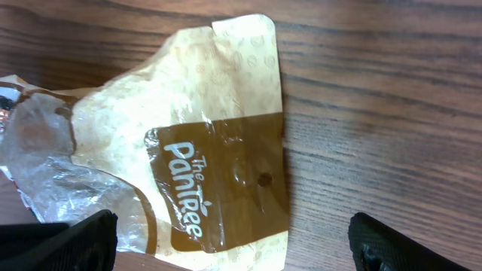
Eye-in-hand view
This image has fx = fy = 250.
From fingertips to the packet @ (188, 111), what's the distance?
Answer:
about 5.2 centimetres
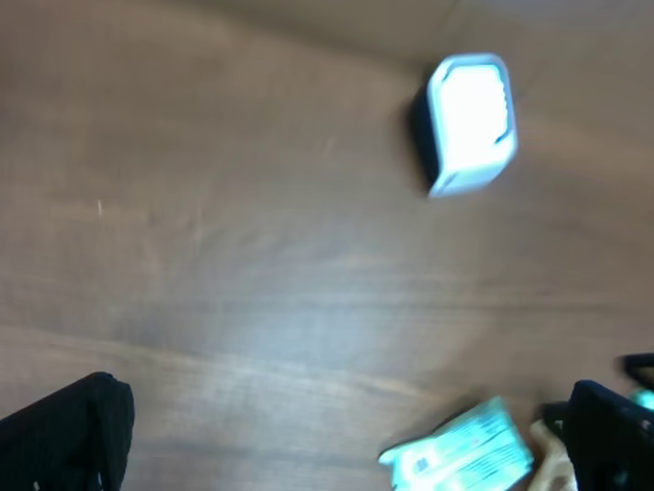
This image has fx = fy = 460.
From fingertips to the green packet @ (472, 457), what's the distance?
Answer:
about 38.3 centimetres
